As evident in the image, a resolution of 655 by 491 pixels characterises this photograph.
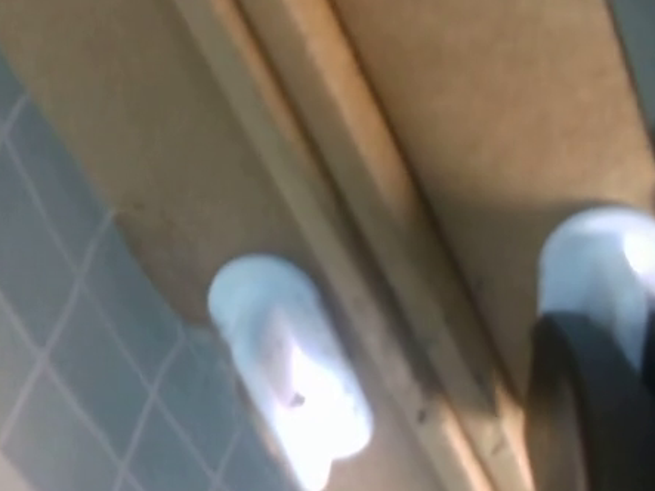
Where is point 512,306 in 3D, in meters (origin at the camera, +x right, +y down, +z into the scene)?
(0.024, 0.008, 0.119)

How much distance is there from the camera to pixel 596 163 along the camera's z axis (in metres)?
0.10

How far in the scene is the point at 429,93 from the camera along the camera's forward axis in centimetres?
10.3

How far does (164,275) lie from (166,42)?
3.7 cm

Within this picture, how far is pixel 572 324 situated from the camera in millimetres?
113

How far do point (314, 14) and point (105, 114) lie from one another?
3.1 cm

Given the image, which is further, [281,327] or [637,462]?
[281,327]

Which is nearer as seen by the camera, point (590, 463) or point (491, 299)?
point (590, 463)

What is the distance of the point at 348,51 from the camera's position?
10.2 centimetres

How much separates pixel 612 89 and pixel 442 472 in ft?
0.20

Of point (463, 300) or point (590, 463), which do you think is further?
point (463, 300)

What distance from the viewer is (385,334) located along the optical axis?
12.0cm

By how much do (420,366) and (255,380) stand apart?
0.02m

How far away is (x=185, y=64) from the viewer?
104mm

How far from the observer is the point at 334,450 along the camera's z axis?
132 mm

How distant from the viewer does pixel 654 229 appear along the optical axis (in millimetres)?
106

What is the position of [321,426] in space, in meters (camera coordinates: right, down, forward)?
(-0.001, 0.026, 0.128)

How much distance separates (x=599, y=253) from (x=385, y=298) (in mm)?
27

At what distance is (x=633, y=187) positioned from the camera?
10.5 cm

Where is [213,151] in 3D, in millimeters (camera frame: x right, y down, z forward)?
(-14, -12, 111)

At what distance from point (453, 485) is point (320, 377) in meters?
0.03
